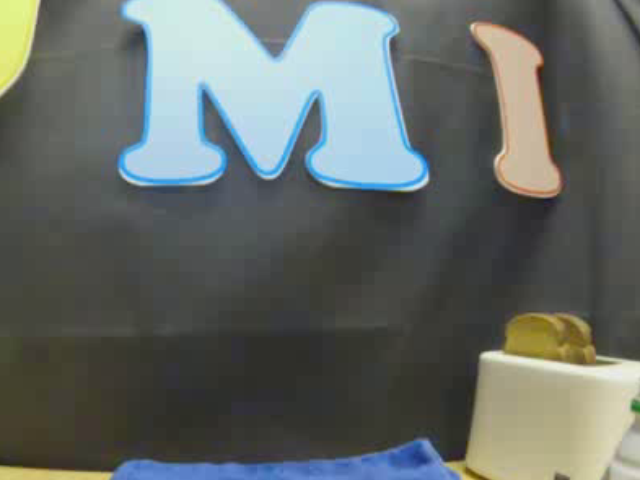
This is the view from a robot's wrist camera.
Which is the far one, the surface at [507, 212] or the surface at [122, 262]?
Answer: The surface at [507, 212]
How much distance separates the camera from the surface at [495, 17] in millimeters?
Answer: 924 mm
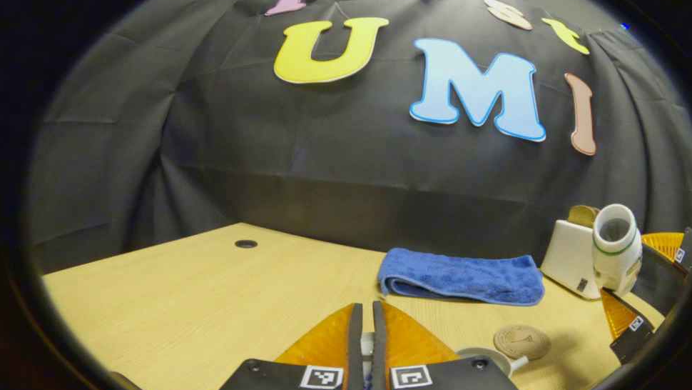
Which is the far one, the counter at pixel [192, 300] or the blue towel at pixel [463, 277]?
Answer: The blue towel
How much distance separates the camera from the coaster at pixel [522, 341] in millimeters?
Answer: 180 mm
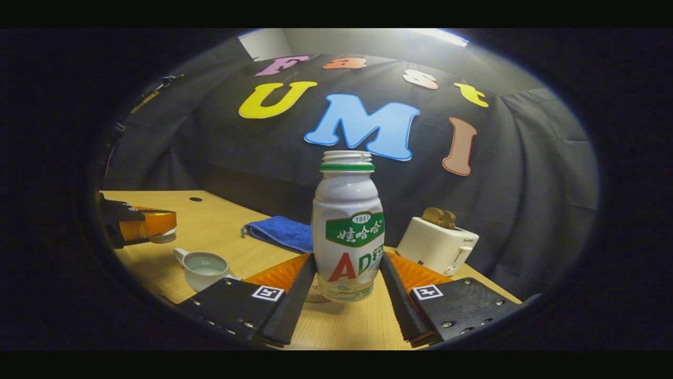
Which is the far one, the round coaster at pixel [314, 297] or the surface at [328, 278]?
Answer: The round coaster at pixel [314, 297]
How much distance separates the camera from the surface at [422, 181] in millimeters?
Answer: 500 mm
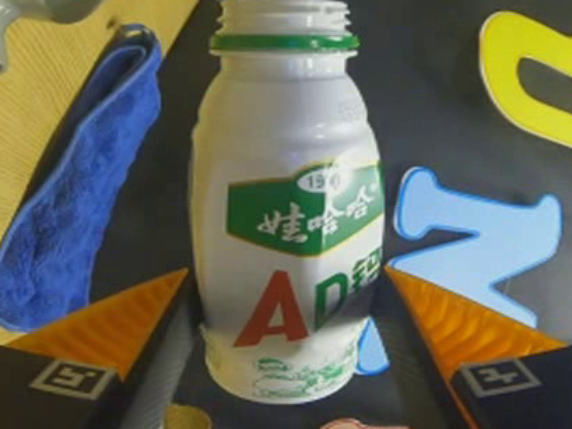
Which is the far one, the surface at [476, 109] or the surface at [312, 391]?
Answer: The surface at [476, 109]
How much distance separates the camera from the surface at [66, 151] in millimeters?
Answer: 258 mm
